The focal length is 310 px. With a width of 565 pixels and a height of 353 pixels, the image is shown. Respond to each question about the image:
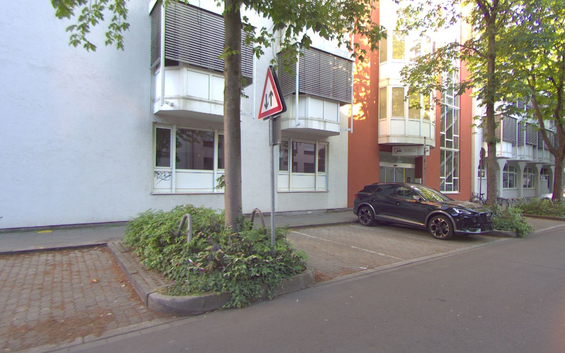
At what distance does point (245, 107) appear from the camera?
11473mm

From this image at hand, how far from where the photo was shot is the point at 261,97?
16.2 feet

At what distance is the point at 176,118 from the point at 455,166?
19543 millimetres

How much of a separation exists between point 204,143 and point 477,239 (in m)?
10.8

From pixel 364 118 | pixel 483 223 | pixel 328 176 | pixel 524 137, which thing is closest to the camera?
pixel 483 223

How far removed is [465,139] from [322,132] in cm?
1466

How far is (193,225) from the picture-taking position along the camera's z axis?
578 centimetres

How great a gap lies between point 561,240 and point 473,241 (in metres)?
2.56

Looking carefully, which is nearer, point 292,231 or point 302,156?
point 292,231

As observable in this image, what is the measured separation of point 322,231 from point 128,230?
525 centimetres

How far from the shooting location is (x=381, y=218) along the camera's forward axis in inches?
410

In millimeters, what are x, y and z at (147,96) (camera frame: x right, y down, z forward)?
(-4077, -2332, 9468)

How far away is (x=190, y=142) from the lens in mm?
14248

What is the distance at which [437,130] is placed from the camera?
2006 centimetres

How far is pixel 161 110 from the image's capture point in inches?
375

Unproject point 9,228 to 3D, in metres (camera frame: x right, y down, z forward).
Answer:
(-6.65, 1.21, 7.63)

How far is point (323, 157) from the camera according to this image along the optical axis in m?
13.8

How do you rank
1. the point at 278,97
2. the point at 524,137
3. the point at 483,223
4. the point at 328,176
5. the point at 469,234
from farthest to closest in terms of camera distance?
1. the point at 524,137
2. the point at 328,176
3. the point at 469,234
4. the point at 483,223
5. the point at 278,97

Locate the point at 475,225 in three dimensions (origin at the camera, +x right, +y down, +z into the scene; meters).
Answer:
(5.30, 1.30, 8.45)

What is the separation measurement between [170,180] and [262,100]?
6.16 meters

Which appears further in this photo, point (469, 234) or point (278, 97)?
point (469, 234)

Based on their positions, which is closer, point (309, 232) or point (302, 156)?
point (309, 232)

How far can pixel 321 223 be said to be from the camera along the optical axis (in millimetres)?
10454
